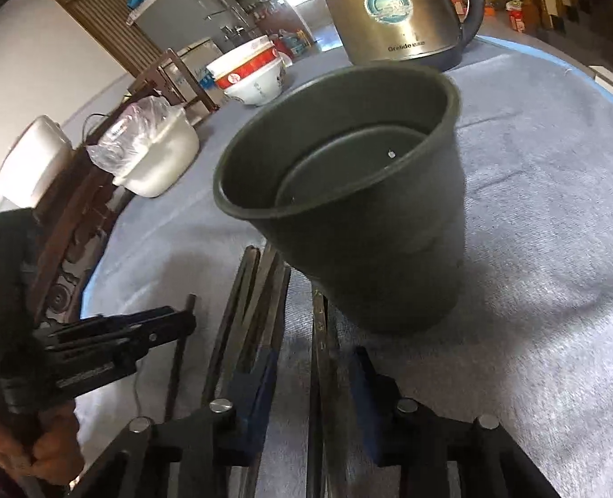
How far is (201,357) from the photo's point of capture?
0.587 ft

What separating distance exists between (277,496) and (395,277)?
12.9cm

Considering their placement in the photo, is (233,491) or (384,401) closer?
(384,401)

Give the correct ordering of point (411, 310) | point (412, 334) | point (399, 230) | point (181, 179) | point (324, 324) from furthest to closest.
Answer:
point (181, 179)
point (324, 324)
point (412, 334)
point (411, 310)
point (399, 230)

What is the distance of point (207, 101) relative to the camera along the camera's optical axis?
1.286 metres

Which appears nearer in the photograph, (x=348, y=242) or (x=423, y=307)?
(x=348, y=242)

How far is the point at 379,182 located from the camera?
5.0cm

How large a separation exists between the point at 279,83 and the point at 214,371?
42.7 cm

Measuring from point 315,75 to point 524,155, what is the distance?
372 millimetres

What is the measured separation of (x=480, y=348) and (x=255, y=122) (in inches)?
5.37

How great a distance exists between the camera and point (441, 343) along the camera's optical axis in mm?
112

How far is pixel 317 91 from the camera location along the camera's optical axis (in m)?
0.099

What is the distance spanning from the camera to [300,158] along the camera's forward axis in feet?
0.375

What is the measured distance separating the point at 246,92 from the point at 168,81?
1.267m

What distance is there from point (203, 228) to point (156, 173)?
0.668 ft

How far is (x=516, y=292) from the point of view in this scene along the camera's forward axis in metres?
0.105

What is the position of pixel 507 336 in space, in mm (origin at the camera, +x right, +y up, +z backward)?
(92, -37, -96)

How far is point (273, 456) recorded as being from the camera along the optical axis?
0.115m

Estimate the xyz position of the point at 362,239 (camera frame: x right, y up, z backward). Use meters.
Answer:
(0.013, 0.002, -0.064)

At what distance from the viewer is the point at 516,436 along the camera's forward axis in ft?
0.227

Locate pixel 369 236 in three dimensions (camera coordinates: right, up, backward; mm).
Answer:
(15, 3, -63)

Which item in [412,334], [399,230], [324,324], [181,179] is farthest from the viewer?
[181,179]

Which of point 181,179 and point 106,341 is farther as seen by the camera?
point 181,179
